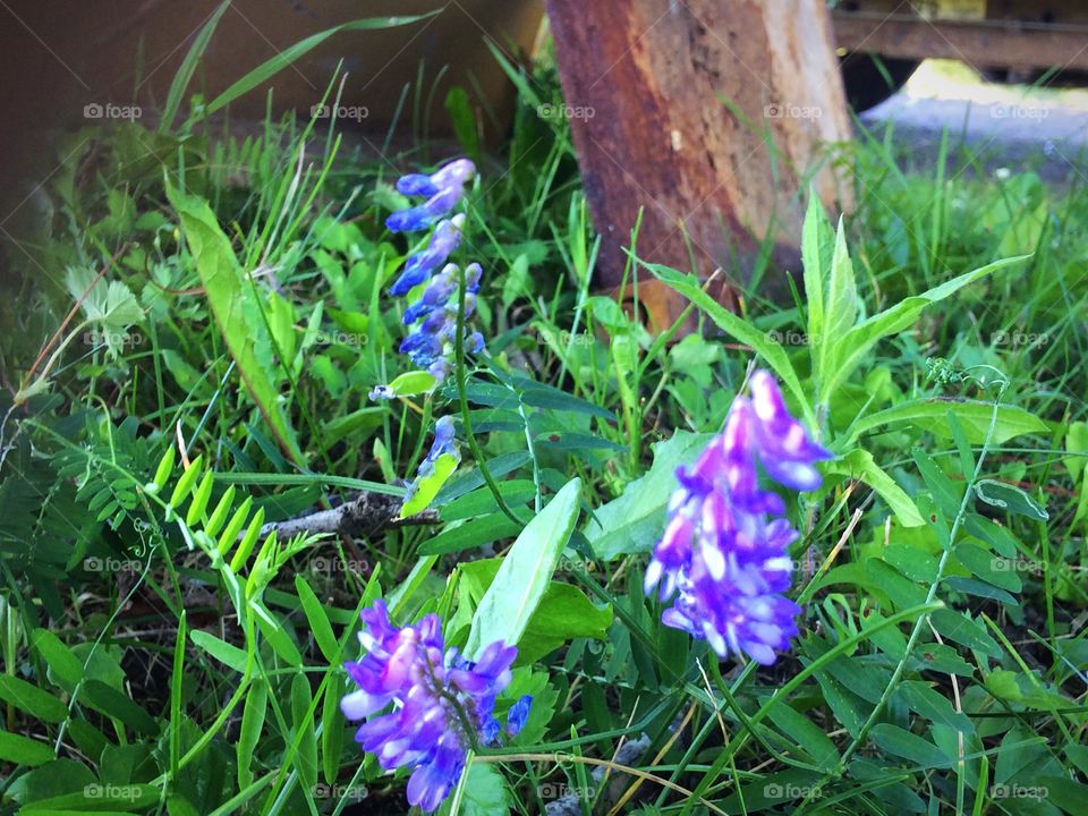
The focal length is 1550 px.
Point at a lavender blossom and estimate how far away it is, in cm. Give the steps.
Pixel: (736, 529)
Opposite edges: (715, 649), (767, 373)
Apparent size = √((767 − 715)² + (649 − 373)²) = 281 px
Physical size ≈ 4.8 cm
Distance from the camera = focal length × physical size ÷ apparent size = 1550 × 4.8 ÷ 281 = 26.5 cm
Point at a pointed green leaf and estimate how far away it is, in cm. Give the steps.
Pixel: (526, 574)
Opposite edges: (474, 657), (580, 481)
Apparent size = √((580 − 474)² + (657 − 481)²) = 205 px
Physical size ≈ 4.0 cm
Distance from the camera = focal length × physical size ÷ apparent size = 1550 × 4.0 ÷ 205 = 30.2 cm
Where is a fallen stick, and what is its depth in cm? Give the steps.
Pixel: (351, 518)
Opposite edges: (261, 529), (438, 511)
Apparent size = √((438 − 261)² + (529 − 511)²) = 178 px
Physical size ≈ 4.5 cm
Distance from the camera = focal length × physical size ÷ apparent size = 1550 × 4.5 ÷ 178 = 39.2 cm
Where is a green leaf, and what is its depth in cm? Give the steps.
Pixel: (235, 309)
Opposite edges: (171, 185), (296, 461)
Apparent size = √((296 − 171)² + (461 − 185)²) = 303 px
Physical size ≈ 8.1 cm
Distance from the camera = focal length × physical size ÷ apparent size = 1550 × 8.1 ÷ 303 = 41.4 cm
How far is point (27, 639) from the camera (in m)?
0.364
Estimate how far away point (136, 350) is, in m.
0.484
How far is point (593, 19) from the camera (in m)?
0.543
